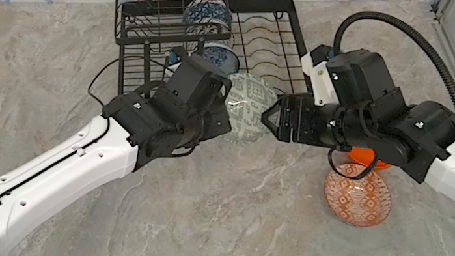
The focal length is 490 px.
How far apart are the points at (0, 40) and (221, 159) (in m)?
0.601
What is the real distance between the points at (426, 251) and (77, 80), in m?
0.759
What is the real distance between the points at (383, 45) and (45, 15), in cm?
81.9
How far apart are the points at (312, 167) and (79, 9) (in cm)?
67.1
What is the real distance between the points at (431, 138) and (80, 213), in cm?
62.3
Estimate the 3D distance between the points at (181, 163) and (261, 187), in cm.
16.2
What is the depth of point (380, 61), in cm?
58.3
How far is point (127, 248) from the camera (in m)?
0.859
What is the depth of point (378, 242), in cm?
86.1
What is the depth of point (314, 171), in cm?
95.1
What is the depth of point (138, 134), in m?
0.545
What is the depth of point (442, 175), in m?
0.511
